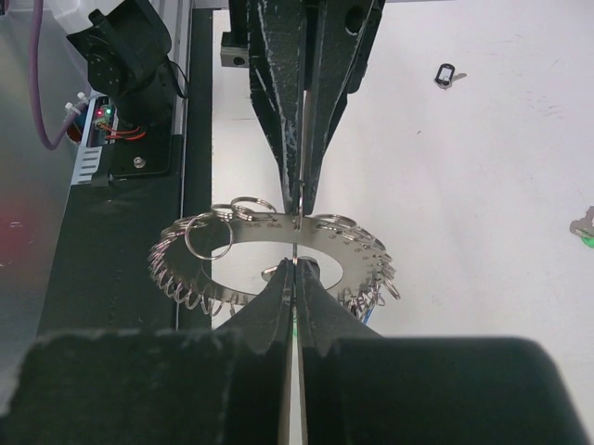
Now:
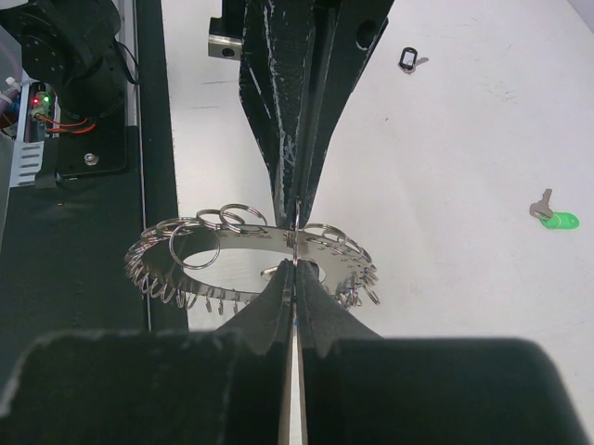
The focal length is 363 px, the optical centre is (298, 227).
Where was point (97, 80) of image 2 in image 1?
[149, 92]
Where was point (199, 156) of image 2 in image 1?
[234, 162]
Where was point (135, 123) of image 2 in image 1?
[181, 132]
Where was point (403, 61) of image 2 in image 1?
[439, 77]
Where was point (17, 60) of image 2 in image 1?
[88, 79]
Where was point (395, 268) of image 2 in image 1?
[418, 277]
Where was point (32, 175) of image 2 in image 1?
[90, 175]
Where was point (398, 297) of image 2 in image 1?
[419, 306]
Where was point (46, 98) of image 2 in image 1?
[108, 110]
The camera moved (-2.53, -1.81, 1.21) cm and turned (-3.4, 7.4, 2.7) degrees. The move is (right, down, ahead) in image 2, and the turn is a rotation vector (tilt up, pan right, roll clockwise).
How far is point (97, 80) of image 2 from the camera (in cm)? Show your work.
Same point in image 1: (149, 92)
Lens distortion: small
Without the rotation = (149, 92) rotated by (3.4, -7.4, -2.7) degrees = (79, 66)
Parallax in x = 79 − 97 = -18 px
Pixels from centre = 79 − 298 = -219 px
Depth = (focal length × move right − pixels from centre × move ahead) ÷ parallax = (363 × (-2.53) − (-219) × 1.21) ÷ (-18) = (-918.39 − (-264.99)) ÷ (-18) = -653.4 ÷ (-18) = 36.3 cm
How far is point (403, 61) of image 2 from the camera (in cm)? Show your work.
Same point in image 1: (439, 77)
Lens distortion: small
Without the rotation = (439, 77) rotated by (3.4, -7.4, -2.7) degrees = (383, 52)
Parallax in x = 383 − 403 = -20 px
Pixels from centre = 383 − 298 = 85 px
Depth = (focal length × move right − pixels from centre × move ahead) ÷ parallax = (363 × (-2.53) − 85 × 1.21) ÷ (-20) = (-918.39 − 102.85) ÷ (-20) = -1021.24 ÷ (-20) = 51.1 cm
